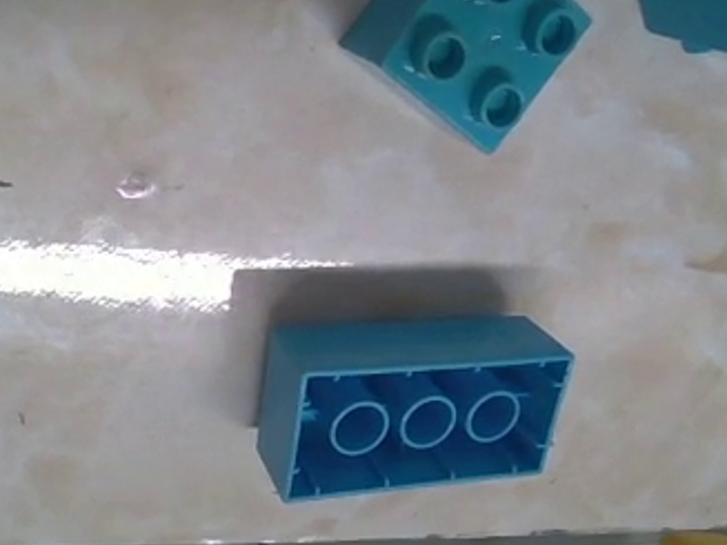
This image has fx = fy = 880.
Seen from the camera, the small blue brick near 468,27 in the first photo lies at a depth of 0.159 m.
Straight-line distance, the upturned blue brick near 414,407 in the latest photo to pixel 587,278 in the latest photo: 0.063 m.
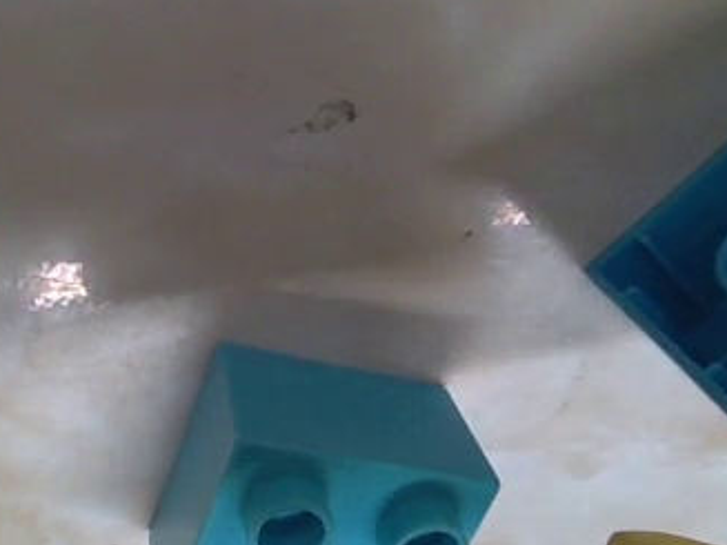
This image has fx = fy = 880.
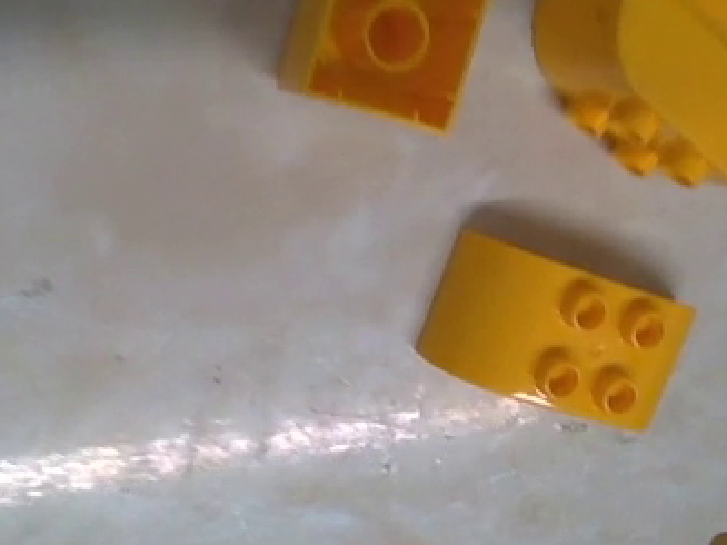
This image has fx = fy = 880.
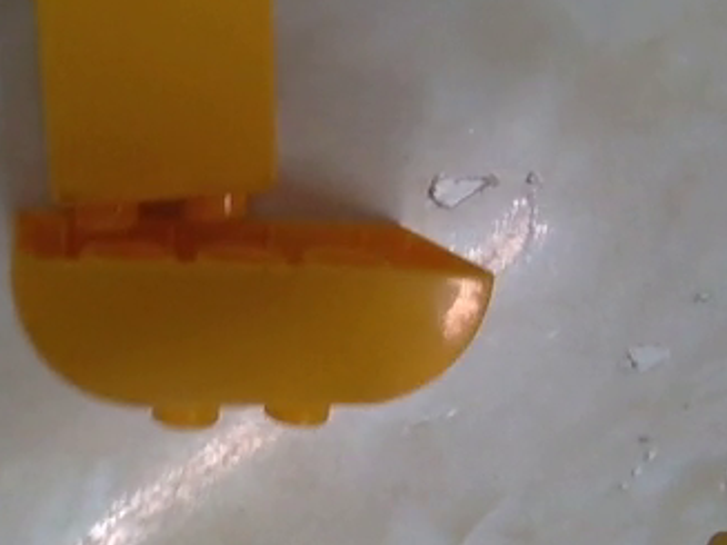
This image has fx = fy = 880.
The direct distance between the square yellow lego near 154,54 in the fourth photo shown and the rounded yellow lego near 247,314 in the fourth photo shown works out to 0.036 m.
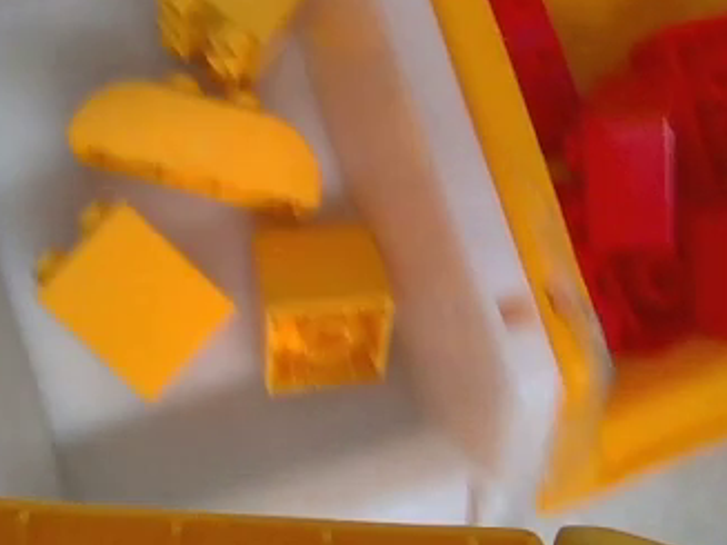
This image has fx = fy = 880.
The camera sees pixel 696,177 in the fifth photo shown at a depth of 0.242 m.
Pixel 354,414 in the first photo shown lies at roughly 0.188 m from the camera.
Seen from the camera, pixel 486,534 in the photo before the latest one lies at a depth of 0.174 m.
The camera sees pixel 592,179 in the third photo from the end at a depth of 0.215 m.
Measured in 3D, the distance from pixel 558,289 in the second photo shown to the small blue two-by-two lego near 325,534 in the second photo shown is 0.044 m.
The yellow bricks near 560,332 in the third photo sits 0.199 m from the camera.
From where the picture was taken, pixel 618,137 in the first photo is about 0.208 m away.
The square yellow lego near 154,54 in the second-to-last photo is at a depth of 0.112 m.
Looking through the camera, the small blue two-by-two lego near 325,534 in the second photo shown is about 0.092 m away.
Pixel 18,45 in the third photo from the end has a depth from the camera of 0.165 m.
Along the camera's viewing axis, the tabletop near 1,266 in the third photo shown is 0.174 m out.
